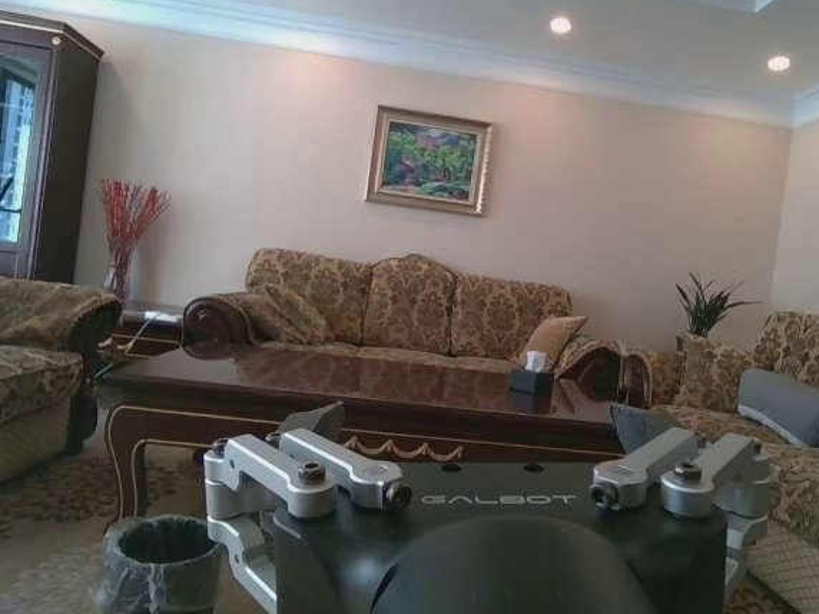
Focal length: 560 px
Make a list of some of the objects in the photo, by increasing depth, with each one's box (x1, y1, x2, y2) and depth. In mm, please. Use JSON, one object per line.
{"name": "tissue box", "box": [510, 369, 554, 398], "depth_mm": 2105}
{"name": "floral patterned sofa", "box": [0, 278, 120, 482], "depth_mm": 2118}
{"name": "beige throw pillow", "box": [673, 335, 755, 412], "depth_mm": 2586}
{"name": "dark wooden cabinet", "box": [112, 301, 183, 359], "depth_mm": 2860}
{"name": "beige throw pillow", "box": [249, 283, 332, 345], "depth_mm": 2968}
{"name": "dark wooden cabinet", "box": [0, 11, 103, 282], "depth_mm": 3182}
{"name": "beige throw pillow", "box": [518, 316, 587, 371], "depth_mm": 3244}
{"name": "glass vase", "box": [102, 250, 132, 302], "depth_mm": 3457}
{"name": "floral patterned sofa", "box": [185, 249, 620, 398], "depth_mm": 3514}
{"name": "red branch decoration", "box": [99, 179, 170, 299], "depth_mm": 3531}
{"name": "green potted plant", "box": [676, 272, 756, 336], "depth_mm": 3729}
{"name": "framed painting", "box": [367, 106, 493, 216], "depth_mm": 3817}

